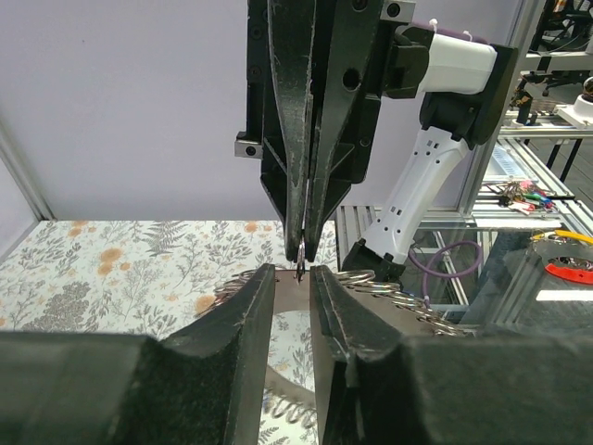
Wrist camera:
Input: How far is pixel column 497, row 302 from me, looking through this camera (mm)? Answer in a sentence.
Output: Relative to the camera, pixel column 497, row 302 sits at a depth of 636 millimetres.
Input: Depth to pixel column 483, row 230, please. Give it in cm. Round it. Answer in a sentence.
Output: The camera is separated from pixel column 483, row 230 by 80 centimetres.
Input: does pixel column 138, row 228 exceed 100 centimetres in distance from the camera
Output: No
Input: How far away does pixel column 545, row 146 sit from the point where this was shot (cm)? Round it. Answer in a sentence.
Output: Pixel column 545, row 146 is at a depth of 169 centimetres.
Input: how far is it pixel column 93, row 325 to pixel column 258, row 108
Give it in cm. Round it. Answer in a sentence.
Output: As the crow flies, pixel column 93, row 325 to pixel column 258, row 108 is 58 centimetres.
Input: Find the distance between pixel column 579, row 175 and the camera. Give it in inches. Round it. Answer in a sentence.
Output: In camera coordinates, pixel column 579, row 175 has a depth of 93 inches.
